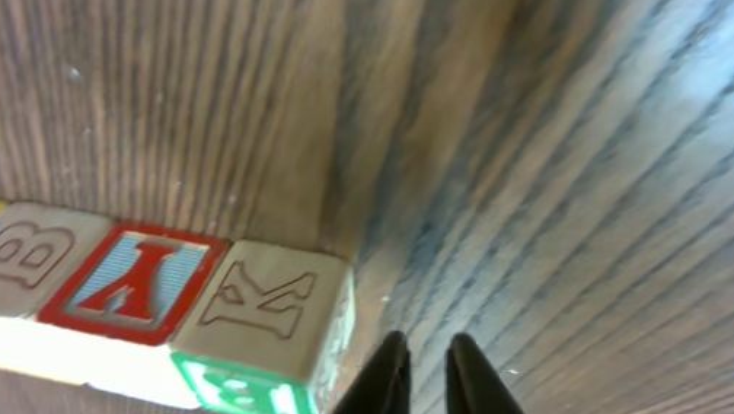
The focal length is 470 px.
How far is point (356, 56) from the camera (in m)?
0.076
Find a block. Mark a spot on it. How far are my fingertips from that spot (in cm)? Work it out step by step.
Where the fingertips would meet: pixel (424, 358), depth ≈ 9.5 cm
Block: pixel (259, 341), depth ≈ 10.2 cm
Forward = object depth − fingertip depth = 10.2 − 9.5 = 0.7 cm
Right of the fingertips ≈ -3.6 cm
Down from the fingertips ≈ -0.1 cm
Straight-line distance = √(forward² + right² + down²) = √(0.7² + (-3.6)² + (-0.1)²) = 3.7 cm
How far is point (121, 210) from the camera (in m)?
0.118
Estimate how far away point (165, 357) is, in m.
0.102
